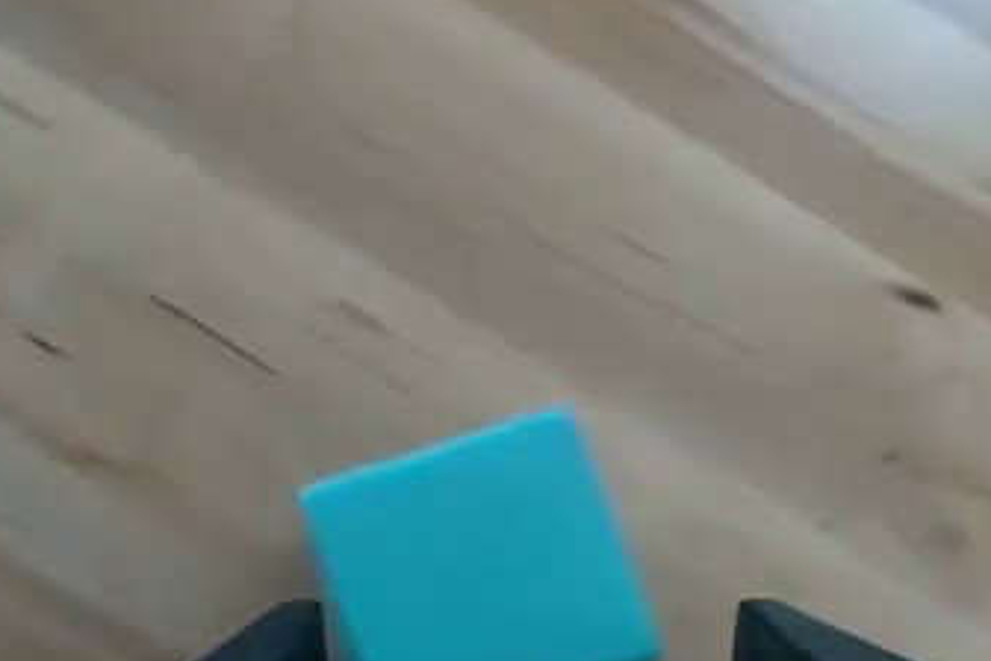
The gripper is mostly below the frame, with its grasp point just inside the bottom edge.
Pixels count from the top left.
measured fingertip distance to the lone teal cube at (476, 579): 1.4 cm
